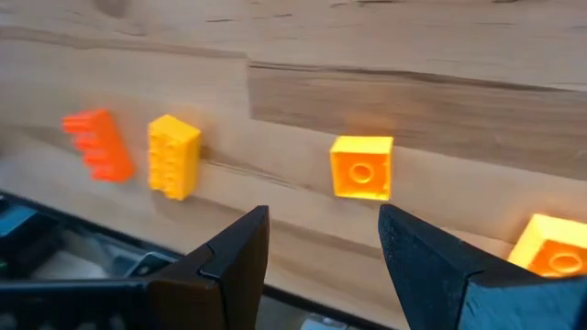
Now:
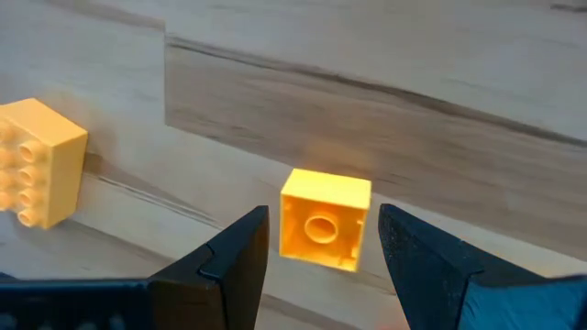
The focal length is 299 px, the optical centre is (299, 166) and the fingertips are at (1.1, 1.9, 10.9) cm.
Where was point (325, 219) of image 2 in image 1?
[362, 165]
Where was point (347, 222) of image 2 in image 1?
[378, 165]
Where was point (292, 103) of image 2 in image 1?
[332, 91]
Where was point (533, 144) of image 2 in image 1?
[505, 94]
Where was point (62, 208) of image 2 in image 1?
[189, 185]
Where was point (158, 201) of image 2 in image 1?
[248, 173]
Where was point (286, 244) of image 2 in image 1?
[339, 187]
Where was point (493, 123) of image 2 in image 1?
[472, 84]
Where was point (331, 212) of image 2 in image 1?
[366, 160]
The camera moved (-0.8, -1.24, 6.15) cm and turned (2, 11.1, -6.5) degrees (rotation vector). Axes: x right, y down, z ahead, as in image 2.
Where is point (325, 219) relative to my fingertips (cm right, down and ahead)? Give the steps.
In image 1: (362, 165)
Lens distortion: small
With the camera's turn undone = (362, 165) rotated by (-2, -11.1, 6.5) degrees = (302, 179)
Disparity in y = 179 - 219 = -40 px
Pixels from centre = 179 - 166 = 13 px
Depth = (focal length * move down - pixels from centre * move ahead) / disparity = (299 * (-1.24) - 13 * 6.15) / (-40) = (-370.76 - 79.95) / (-40) = -450.71 / (-40) = 11.3 cm
Right of the camera = (x - centre x) * depth / focal length = (325 - 299) * 11.3 / 299 = 1.0 cm
Down from the camera = (y - centre y) * depth / focal length = (219 - 166) * 11.3 / 299 = 2.0 cm
From the fingertips = (right, down, depth) - fingertips = (1.0, 2.0, 11.3) - (1.1, 1.9, 10.9) = (-0.1, 0.1, 0.4) cm
Between the fingers? yes
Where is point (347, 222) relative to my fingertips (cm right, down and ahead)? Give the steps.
In image 1: (378, 165)
Lens distortion: small
With the camera's turn undone = (378, 165) rotated by (-2, -11.1, 6.5) degrees = (318, 181)
Disparity in y = 181 - 222 = -41 px
Pixels from centre = 181 - 166 = 15 px
Depth = (focal length * move down - pixels from centre * move ahead) / disparity = (299 * (-1.24) - 15 * 6.15) / (-41) = (-370.76 - 92.25) / (-41) = -463.01 / (-41) = 11.3 cm
Right of the camera = (x - centre x) * depth / focal length = (347 - 299) * 11.3 / 299 = 1.8 cm
Down from the camera = (y - centre y) * depth / focal length = (222 - 166) * 11.3 / 299 = 2.1 cm
From the fingertips = (right, down, depth) - fingertips = (1.8, 2.1, 11.3) - (1.1, 1.9, 10.9) = (0.7, 0.2, 0.4) cm
Between the fingers? yes
